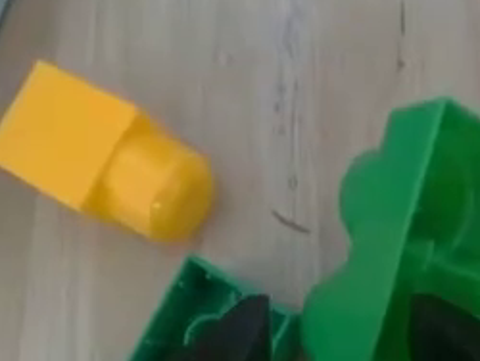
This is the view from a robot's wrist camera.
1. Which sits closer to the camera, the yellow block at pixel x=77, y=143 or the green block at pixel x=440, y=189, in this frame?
The green block.
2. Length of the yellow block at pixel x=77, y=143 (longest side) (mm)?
62 mm.
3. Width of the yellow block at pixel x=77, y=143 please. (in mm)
31 mm.
